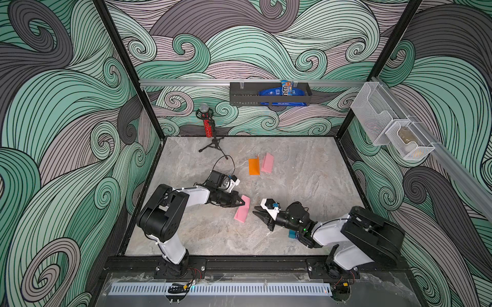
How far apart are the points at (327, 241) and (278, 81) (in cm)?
75.2
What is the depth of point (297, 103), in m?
0.92
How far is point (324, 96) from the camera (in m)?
1.06
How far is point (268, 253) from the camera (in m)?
0.79
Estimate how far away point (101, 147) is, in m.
0.75
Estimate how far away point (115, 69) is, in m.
0.83
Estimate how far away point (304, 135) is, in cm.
127.3
